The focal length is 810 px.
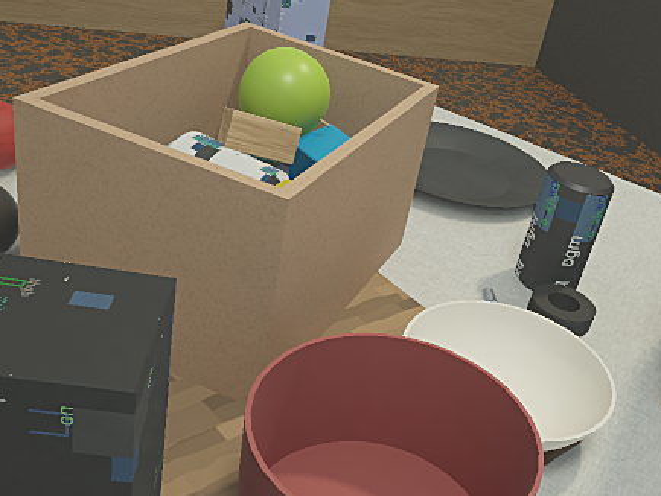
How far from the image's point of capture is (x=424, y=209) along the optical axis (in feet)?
2.968

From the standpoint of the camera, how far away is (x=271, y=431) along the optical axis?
51.0 centimetres

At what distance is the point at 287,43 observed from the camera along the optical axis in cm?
77.9

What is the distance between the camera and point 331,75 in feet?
2.534

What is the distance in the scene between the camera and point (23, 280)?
13.30 inches

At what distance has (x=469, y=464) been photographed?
527 mm

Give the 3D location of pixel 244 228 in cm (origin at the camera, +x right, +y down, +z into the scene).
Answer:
(-5.3, -1.2, 52.0)

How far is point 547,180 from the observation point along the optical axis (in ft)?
2.454

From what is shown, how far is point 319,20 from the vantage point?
0.906 meters

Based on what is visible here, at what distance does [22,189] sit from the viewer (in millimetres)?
586

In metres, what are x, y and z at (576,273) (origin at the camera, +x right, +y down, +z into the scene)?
(0.242, 0.024, 0.770)
